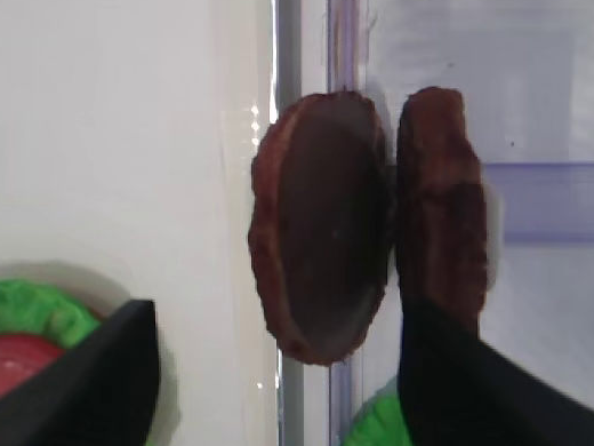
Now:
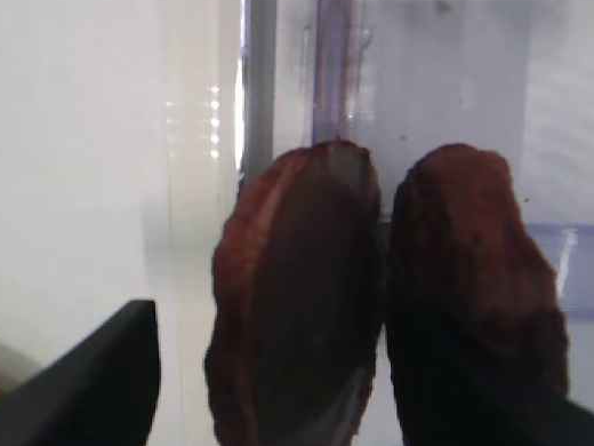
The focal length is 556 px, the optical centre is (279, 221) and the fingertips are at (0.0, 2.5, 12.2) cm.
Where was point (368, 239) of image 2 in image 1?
[375, 172]
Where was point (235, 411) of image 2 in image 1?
[269, 266]
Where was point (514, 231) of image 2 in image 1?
[454, 137]
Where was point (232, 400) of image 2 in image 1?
[266, 257]
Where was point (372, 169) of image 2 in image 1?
[377, 116]
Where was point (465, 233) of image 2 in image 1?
[420, 141]
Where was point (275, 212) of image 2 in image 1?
[294, 129]
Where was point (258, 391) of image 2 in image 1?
[285, 252]
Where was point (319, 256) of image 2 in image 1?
[329, 170]
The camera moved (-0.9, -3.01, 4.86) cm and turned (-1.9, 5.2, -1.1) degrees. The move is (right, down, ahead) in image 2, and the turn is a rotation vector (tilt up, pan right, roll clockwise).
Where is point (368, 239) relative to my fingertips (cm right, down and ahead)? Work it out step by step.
Same point in image 1: (375, 172)
Lens distortion: small
With the camera's turn undone = (375, 172) rotated by (1.9, -5.2, 1.1) degrees = (325, 155)
Shift in y = 155 - 239 = -84 px
Pixels from centre = 155 - 221 = -66 px
Depth = (focal length · move down - pixels from centre · move ahead) / shift = (556 · (-3.01) - (-66) · 4.86) / (-84) = (-1673.56 - (-320.76)) / (-84) = -1352.8 / (-84) = 16.1 cm
Right of the camera = (x - centre x) · depth / focal length = (368 - 279) · 16.1 / 556 = 2.6 cm
Down from the camera = (y - centre y) · depth / focal length = (239 - 221) · 16.1 / 556 = 0.5 cm
Offset = (right, down, depth) - fingertips = (2.6, 0.5, 16.1) - (0.0, 2.5, 12.2) = (2.6, -2.0, 3.9) cm
Would closing now pinch that exact spot? no
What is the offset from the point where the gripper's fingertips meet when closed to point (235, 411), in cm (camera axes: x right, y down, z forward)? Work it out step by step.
Same point in image 1: (269, 266)
Lens distortion: small
With the camera's turn undone = (269, 266) rotated by (1.9, -5.2, 1.1) degrees = (218, 247)
Shift in y = 247 - 411 = -164 px
Pixels from centre = 247 - 221 = 26 px
Depth = (focal length · move down - pixels from centre · move ahead) / shift = (556 · (-3.01) - 26 · 4.86) / (-164) = (-1673.56 - 126.36) / (-164) = -1799.92 / (-164) = 11.0 cm
Right of the camera = (x - centre x) · depth / focal length = (235 - 279) · 11.0 / 556 = -0.9 cm
Down from the camera = (y - centre y) · depth / focal length = (411 - 221) · 11.0 / 556 = 3.8 cm
Offset = (right, down, depth) - fingertips = (-0.9, 3.8, 11.0) - (0.0, 2.5, 12.2) = (-0.9, 1.3, -1.2) cm
Would closing now pinch that exact spot? yes
